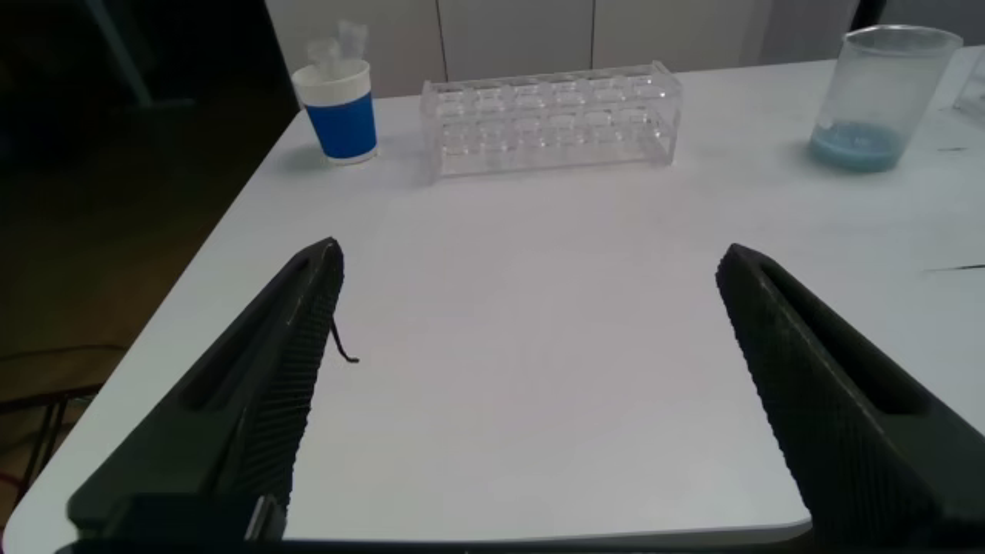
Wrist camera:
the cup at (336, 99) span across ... 6.1 centimetres.
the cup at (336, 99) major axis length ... 8.7 centimetres.
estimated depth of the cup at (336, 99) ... 48.6 centimetres.
